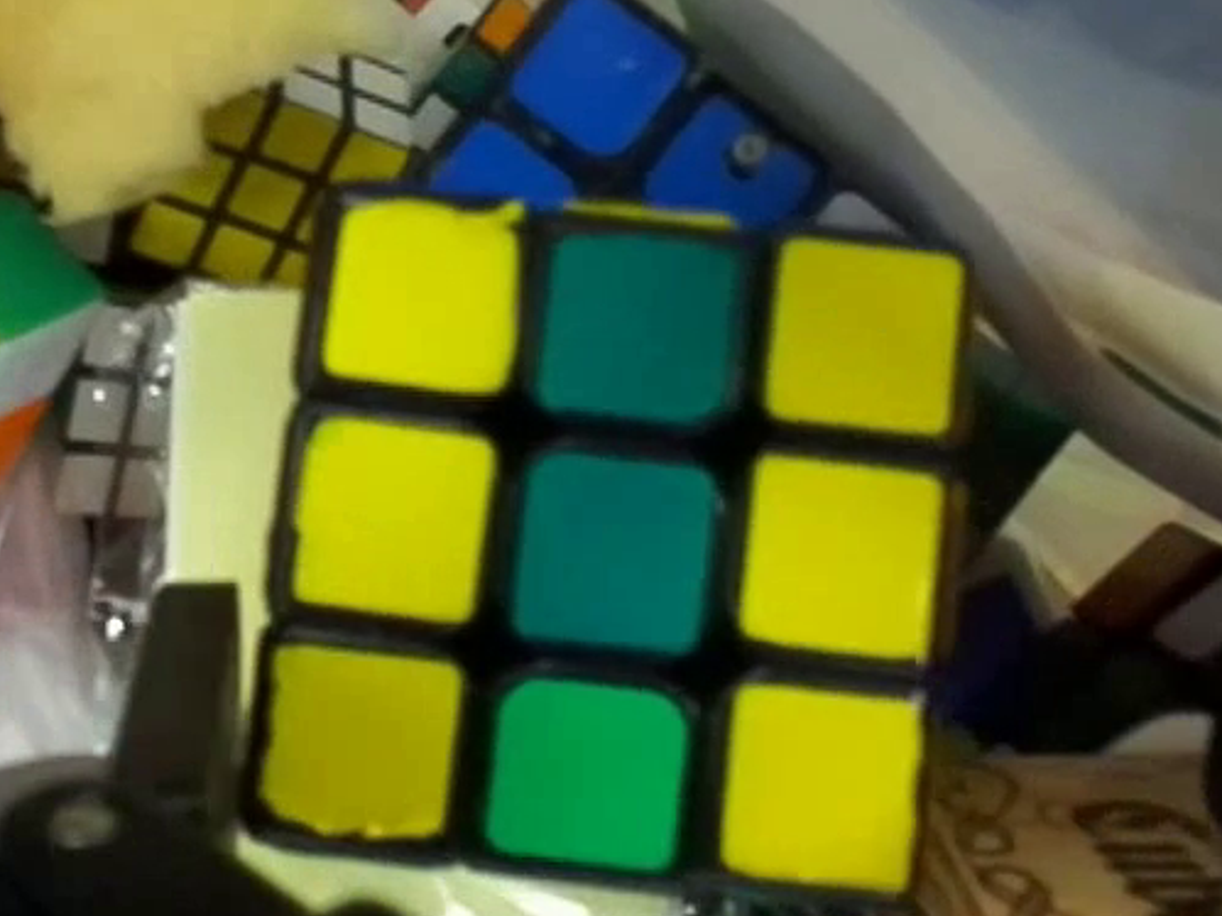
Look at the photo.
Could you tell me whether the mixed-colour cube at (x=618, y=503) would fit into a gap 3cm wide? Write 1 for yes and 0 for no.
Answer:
0
